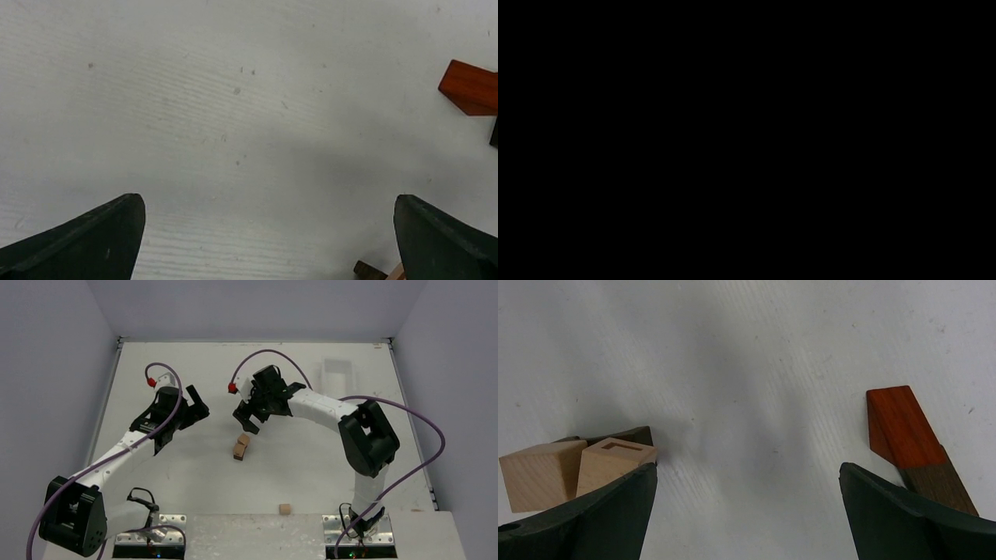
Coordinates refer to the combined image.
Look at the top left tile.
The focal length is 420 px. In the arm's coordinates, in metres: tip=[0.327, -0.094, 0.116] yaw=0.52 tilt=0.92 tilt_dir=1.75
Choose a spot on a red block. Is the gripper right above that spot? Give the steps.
Red block: at (487, 90)
Where the gripper would land: (194, 196)
Error right in the image ≈ 0.220 m
Error up in the image ≈ 0.077 m
Image right, in the arm's axes = (cos(yaw), sin(yaw)) = (cos(0.52), sin(0.52)) = (0.868, 0.497)
Image up, in the arm's axes = (-sin(yaw), cos(yaw)) = (-0.497, 0.868)
Move = error right × image right + error up × image up = 0.220 × (0.868, 0.497) + 0.077 × (-0.497, 0.868) = (0.153, 0.176) m
Target = tip + move = (0.327, -0.094) + (0.153, 0.176) = (0.480, 0.082) m
Length of the move = √(0.153² + 0.176²) = 0.233 m
Lined up (within 0.02 m)? 0.233 ≥ 0.02, so no
